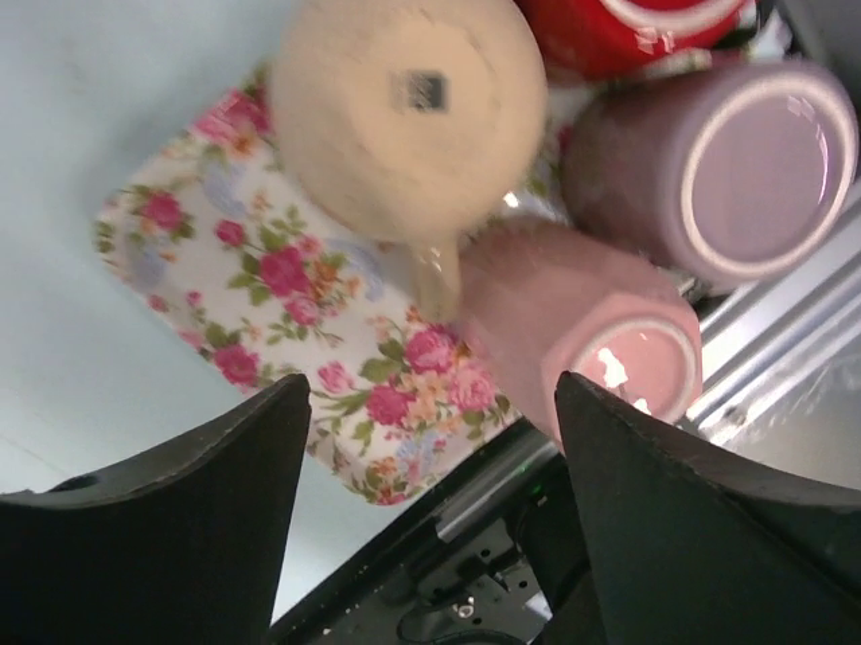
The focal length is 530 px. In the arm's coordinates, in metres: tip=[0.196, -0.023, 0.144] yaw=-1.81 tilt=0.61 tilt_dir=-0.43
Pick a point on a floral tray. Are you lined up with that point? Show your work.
Floral tray: pixel (271, 289)
Going straight down, the gripper lands at: (403, 288)
Error right in the image ≈ -0.065 m
Error up in the image ≈ 0.002 m
Image right, in the arm's axes = (cos(yaw), sin(yaw)) = (cos(-1.81), sin(-1.81)) = (-0.237, -0.972)
Image up, in the arm's axes = (-sin(yaw), cos(yaw)) = (0.972, -0.237)
Move = error right × image right + error up × image up = -0.065 × (-0.237, -0.972) + 0.002 × (0.972, -0.237) = (0.017, 0.063) m
Goal = tip + move = (0.196, -0.023) + (0.017, 0.063) = (0.213, 0.040) m
Distance to move = √(0.017² + 0.063²) = 0.065 m
Lined up (within 0.02 m)? 0.065 ≥ 0.02, so no
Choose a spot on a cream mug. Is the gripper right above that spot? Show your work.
Cream mug: pixel (410, 101)
Going straight down, the gripper lands at: (403, 288)
Error right in the image ≈ -0.003 m
Error up in the image ≈ 0.079 m
Image right, in the arm's axes = (cos(yaw), sin(yaw)) = (cos(-1.81), sin(-1.81)) = (-0.237, -0.972)
Image up, in the arm's axes = (-sin(yaw), cos(yaw)) = (0.972, -0.237)
Move = error right × image right + error up × image up = -0.003 × (-0.237, -0.972) + 0.079 × (0.972, -0.237) = (0.077, -0.016) m
Goal = tip + move = (0.196, -0.023) + (0.077, -0.016) = (0.273, -0.039) m
Distance to move = √(0.077² + (-0.016)²) = 0.079 m
Lined up (within 0.02 m)? 0.079 ≥ 0.02, so no
